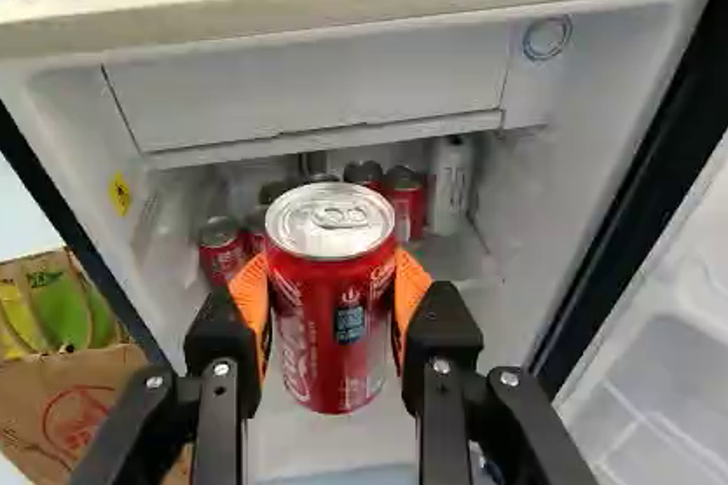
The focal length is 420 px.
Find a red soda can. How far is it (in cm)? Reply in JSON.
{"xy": [224, 255], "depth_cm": 50.7}
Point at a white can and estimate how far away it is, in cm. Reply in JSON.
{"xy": [453, 159], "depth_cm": 53.0}
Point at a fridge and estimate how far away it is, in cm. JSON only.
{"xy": [653, 98], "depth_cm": 28.5}
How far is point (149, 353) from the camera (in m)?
0.43
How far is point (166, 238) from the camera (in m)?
0.43
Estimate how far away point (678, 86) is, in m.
0.27
